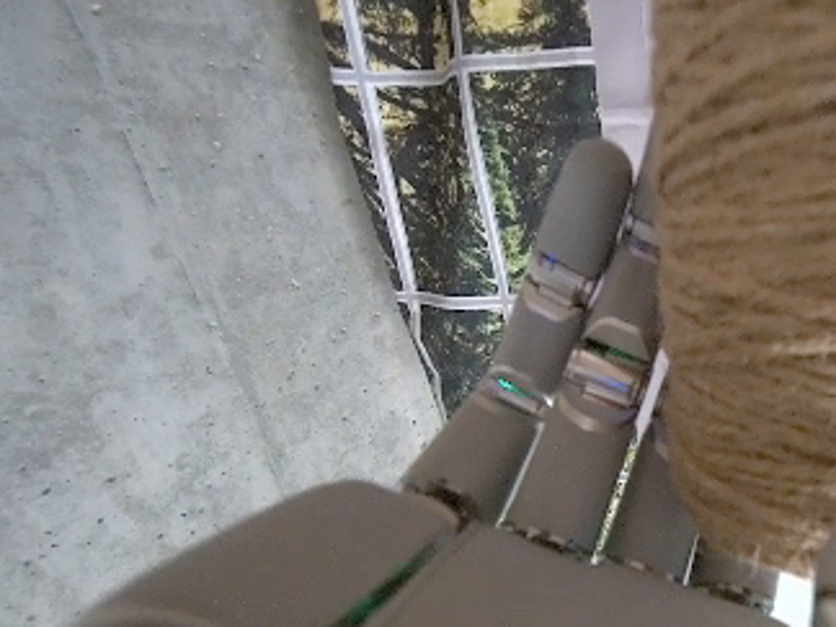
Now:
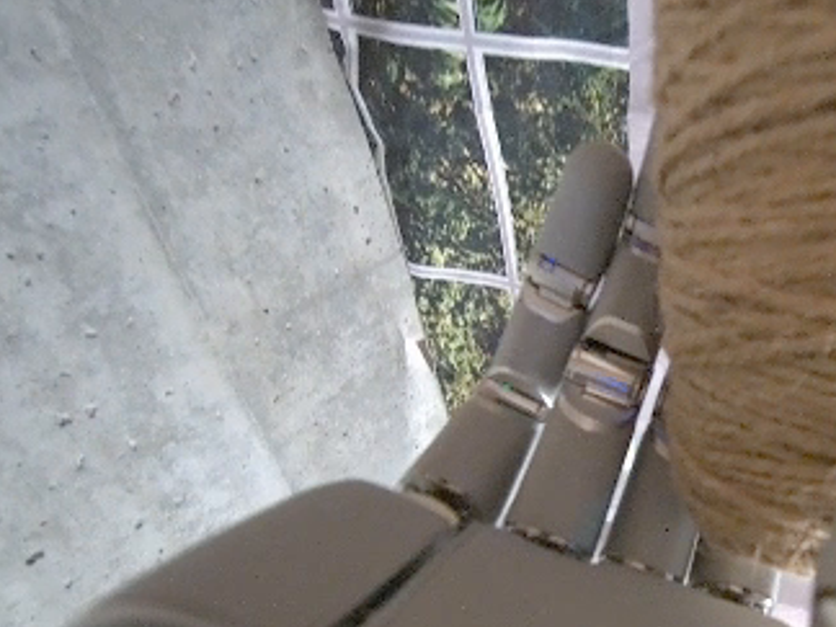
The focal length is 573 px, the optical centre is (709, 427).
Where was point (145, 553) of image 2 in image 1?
out of view
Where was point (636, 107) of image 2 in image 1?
hidden
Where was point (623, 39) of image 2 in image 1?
hidden
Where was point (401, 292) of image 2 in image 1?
hidden
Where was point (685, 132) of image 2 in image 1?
on the gripper
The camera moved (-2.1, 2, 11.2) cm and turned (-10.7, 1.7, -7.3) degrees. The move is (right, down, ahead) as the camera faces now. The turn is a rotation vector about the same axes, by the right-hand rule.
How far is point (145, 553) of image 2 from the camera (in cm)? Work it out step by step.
Match in image 1: out of view, so can't triangulate
Depth: about 47.6 cm
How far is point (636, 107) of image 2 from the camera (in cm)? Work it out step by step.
Match in image 1: hidden, so can't triangulate
Depth: about 45.7 cm
